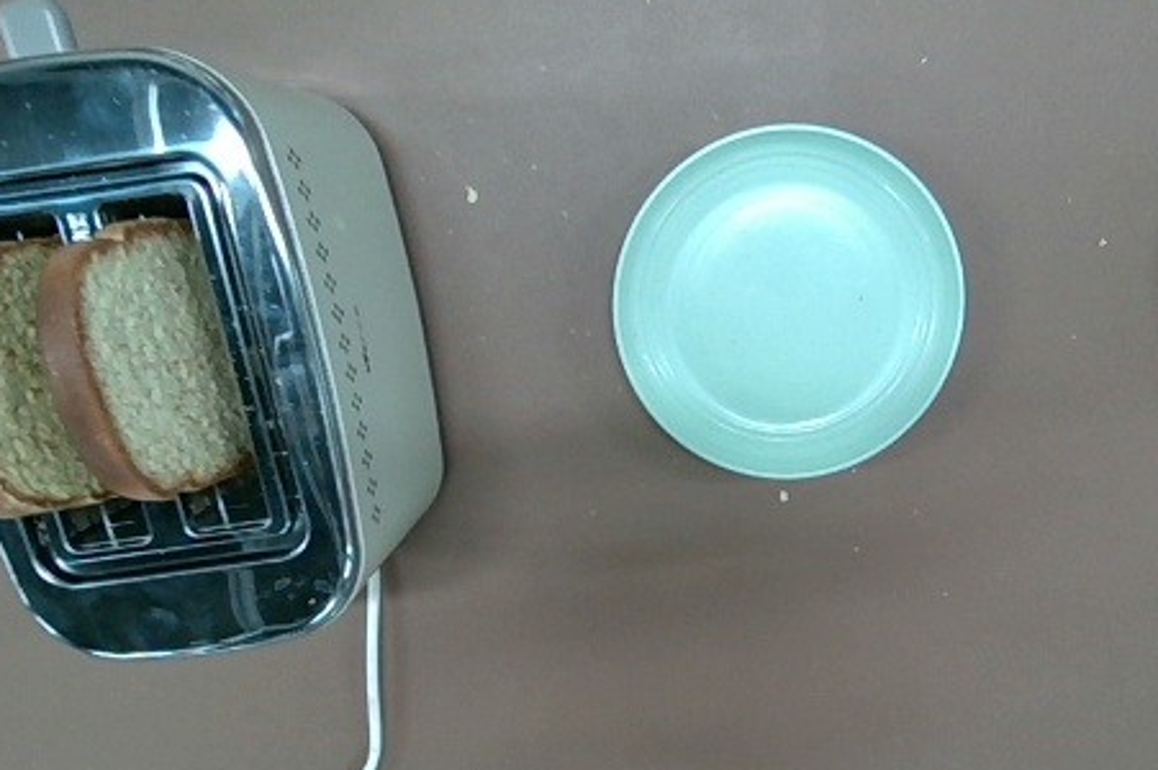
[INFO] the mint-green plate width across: 19.8 centimetres.
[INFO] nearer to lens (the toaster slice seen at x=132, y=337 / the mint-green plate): The toaster slice.
